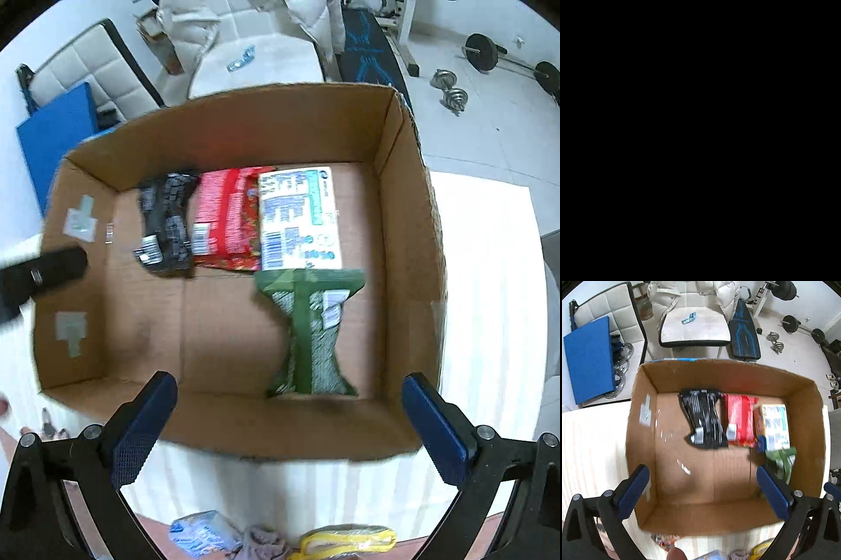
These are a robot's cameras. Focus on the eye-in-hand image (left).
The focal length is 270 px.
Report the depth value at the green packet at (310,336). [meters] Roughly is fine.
0.18 m

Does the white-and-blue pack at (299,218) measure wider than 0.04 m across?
Yes

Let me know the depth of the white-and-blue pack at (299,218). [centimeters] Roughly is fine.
20 cm

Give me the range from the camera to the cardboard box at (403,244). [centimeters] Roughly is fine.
19 cm

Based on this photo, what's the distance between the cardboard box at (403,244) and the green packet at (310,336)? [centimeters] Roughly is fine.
10 cm

